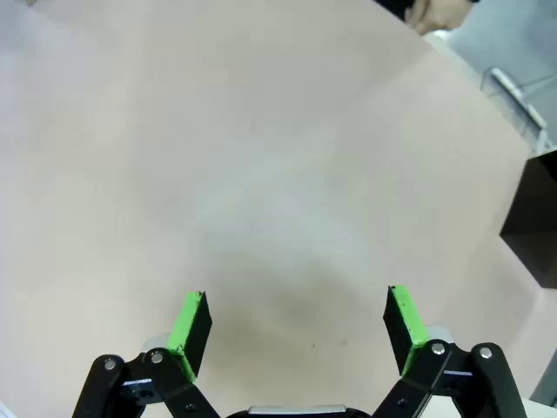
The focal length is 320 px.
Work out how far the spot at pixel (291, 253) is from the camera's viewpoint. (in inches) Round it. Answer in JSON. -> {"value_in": 10}
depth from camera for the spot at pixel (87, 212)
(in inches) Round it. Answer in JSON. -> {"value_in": 9}
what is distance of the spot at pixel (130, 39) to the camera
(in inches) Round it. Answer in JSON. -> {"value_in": 10}
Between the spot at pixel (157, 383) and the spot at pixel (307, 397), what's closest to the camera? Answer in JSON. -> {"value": "spot at pixel (157, 383)"}
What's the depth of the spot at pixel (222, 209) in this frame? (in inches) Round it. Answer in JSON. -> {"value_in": 10}
